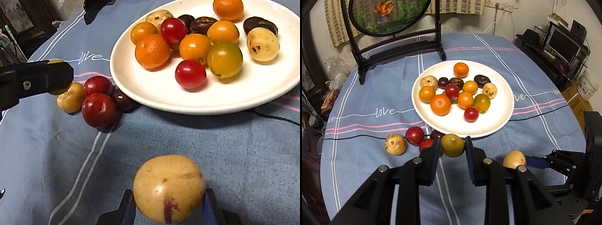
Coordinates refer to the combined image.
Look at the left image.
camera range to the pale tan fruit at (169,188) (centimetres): 10
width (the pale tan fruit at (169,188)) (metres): 0.04
